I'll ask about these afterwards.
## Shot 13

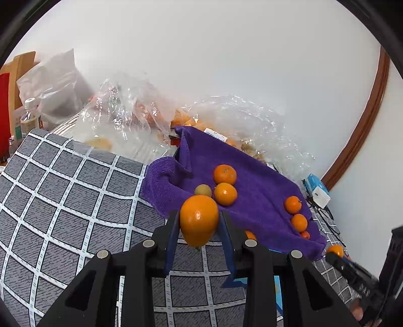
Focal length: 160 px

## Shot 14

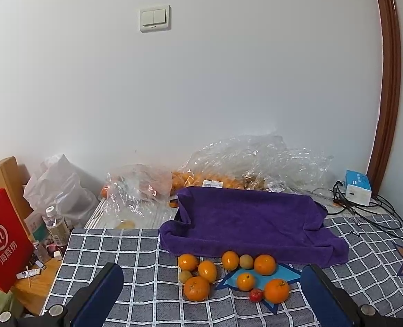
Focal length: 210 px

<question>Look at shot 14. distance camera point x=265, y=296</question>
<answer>About 10.7 in</answer>
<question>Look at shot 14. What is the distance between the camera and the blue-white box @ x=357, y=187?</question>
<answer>About 20.7 in</answer>
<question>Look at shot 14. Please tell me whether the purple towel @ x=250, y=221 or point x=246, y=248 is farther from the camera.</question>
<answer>The purple towel @ x=250, y=221</answer>
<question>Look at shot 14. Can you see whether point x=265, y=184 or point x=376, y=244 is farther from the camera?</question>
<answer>Point x=265, y=184</answer>
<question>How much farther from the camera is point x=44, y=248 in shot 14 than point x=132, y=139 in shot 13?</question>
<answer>12.3 in</answer>
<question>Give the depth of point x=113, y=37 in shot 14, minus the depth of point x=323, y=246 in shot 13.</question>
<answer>13.1 in</answer>
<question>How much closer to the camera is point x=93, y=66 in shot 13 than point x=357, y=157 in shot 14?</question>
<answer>13.6 in</answer>
